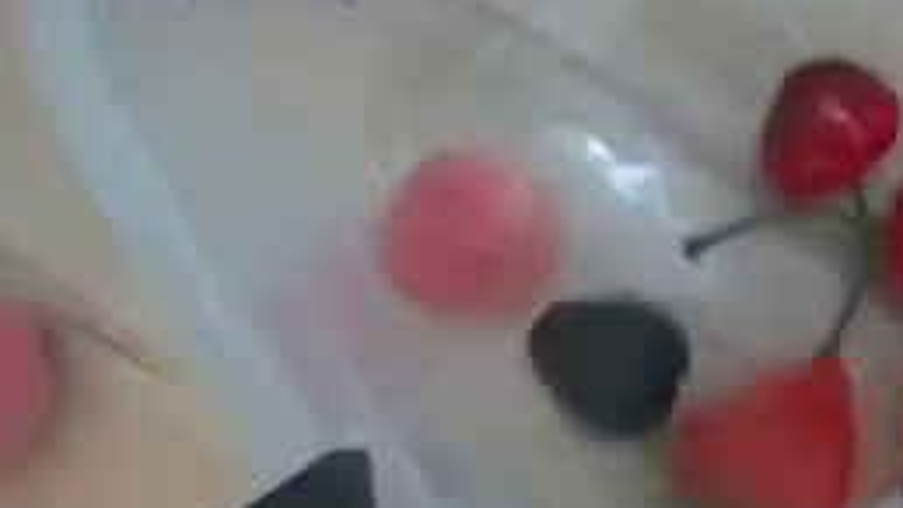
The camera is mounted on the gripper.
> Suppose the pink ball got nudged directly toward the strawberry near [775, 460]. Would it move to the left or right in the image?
right
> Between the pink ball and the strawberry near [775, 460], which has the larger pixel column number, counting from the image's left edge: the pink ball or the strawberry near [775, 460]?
the strawberry
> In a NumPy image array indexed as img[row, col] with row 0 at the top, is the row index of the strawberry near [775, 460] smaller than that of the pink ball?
no
